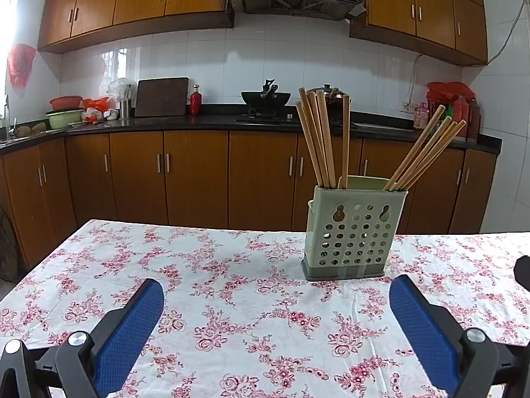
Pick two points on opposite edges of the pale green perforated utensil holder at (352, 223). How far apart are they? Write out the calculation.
Actual size ~ 15.5 cm
Edges: (349, 278), (360, 176)
Size in pixels = sqrt((360 - 349)**2 + (278 - 176)**2) = 103 px
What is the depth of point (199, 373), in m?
0.22
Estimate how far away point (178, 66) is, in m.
1.80
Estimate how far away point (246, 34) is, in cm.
174.7
